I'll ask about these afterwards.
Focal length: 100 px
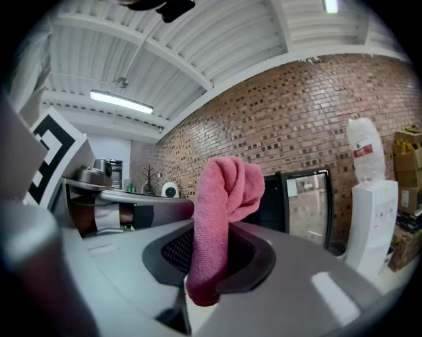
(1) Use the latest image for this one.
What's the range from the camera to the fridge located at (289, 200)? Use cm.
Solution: 51.6
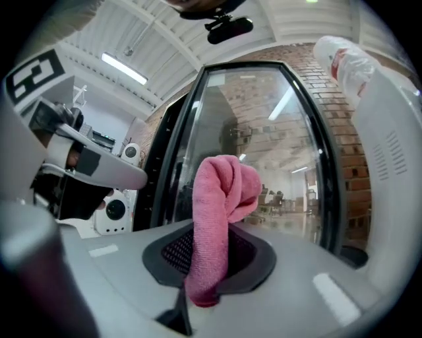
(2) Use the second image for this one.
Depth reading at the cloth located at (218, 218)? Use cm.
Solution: 8.2
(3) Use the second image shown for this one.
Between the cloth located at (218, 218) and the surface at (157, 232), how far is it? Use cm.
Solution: 5.1
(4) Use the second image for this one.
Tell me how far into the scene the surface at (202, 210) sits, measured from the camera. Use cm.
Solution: 8.6
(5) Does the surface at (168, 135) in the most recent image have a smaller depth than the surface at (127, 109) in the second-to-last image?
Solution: Yes.
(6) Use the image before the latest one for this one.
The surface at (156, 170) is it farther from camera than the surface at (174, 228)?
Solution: Yes.
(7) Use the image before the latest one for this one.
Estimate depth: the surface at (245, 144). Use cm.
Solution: 112.1
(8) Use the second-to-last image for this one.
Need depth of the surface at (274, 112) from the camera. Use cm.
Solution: 91.4
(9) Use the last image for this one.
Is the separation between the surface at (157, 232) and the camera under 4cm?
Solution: No.
